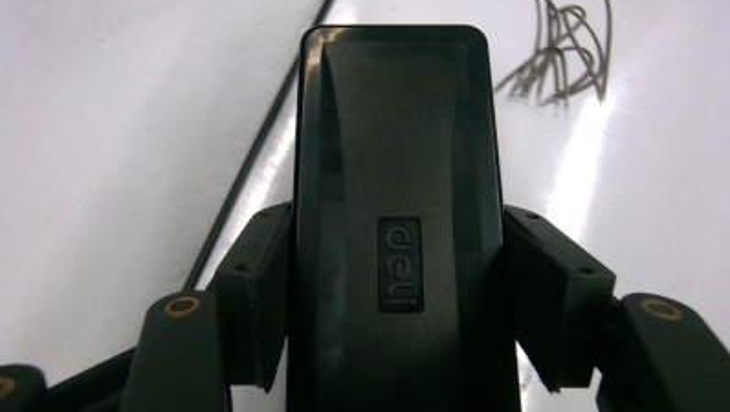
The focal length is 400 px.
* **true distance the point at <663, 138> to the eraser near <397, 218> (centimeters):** 10.5
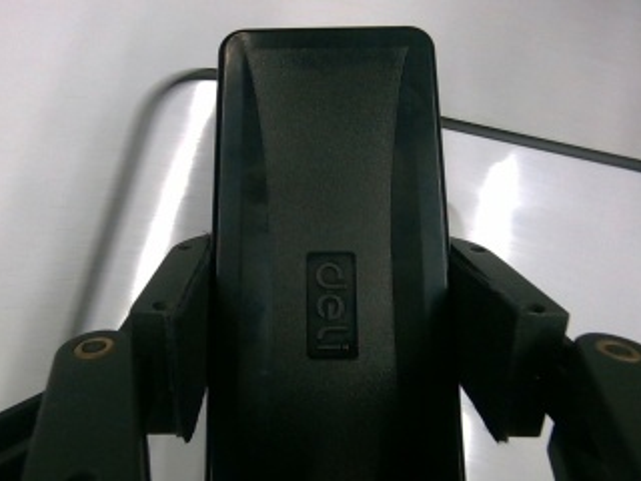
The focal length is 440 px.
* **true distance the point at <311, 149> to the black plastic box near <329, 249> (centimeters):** 2.0
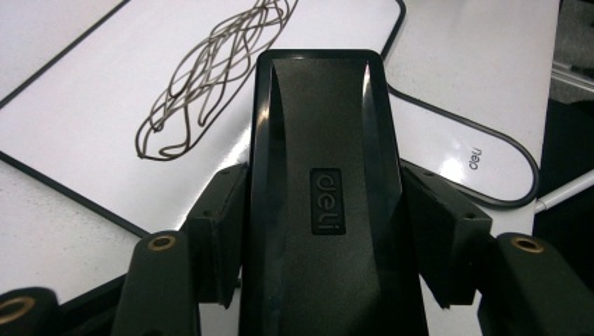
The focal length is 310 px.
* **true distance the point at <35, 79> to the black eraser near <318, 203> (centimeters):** 17.7
